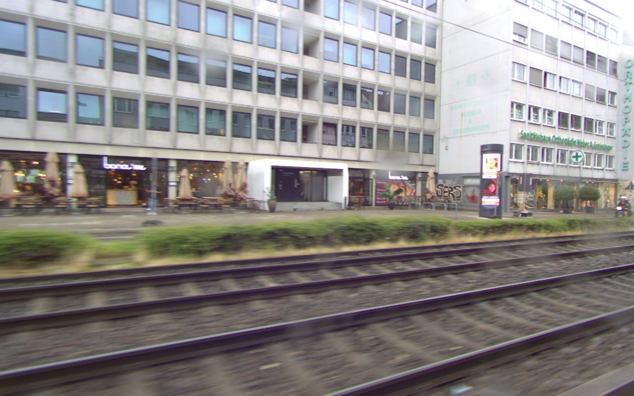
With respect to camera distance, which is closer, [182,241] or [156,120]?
[182,241]

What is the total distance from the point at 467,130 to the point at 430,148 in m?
4.65

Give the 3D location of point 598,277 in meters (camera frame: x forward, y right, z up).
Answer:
(7.56, 5.66, -1.53)

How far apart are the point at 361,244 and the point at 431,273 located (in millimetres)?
2709

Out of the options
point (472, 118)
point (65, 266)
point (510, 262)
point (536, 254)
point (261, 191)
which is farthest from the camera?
point (472, 118)

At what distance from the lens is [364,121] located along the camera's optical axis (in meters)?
32.7

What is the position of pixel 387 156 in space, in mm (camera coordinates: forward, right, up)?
(34237, 6413, 3581)

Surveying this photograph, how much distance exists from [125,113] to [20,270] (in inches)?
2053

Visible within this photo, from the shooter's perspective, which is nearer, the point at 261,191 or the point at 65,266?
the point at 65,266

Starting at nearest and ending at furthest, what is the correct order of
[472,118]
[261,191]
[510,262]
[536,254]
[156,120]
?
[510,262]
[536,254]
[261,191]
[472,118]
[156,120]

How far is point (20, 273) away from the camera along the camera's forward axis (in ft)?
21.0

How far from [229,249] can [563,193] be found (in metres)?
34.8

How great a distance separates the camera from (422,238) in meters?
11.0

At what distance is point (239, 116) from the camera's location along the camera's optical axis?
61.9 m

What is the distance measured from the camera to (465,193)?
34.9 metres

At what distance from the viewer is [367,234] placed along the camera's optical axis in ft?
33.2

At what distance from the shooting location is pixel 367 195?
32761 millimetres

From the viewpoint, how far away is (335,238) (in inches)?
410

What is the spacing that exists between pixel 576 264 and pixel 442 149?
2983 cm

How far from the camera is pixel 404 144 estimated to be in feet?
116

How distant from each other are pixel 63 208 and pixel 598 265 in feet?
79.1

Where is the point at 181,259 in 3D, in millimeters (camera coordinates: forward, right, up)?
(7593, -2699, -1181)
